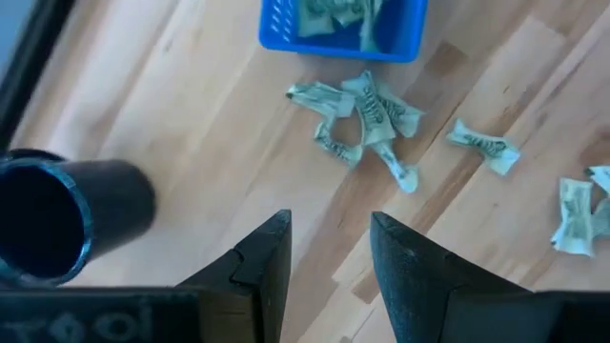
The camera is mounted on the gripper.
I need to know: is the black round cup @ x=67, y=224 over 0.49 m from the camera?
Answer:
No.
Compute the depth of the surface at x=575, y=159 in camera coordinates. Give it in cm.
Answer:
25.2 cm, roughly.
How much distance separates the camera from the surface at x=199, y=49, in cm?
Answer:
Its depth is about 29.1 cm.
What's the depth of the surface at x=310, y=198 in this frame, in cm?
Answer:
Its depth is about 29.0 cm.
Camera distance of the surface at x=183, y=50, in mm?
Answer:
Looks like 294 mm.
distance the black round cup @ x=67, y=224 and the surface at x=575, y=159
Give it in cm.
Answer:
Around 45.0 cm, point to point.
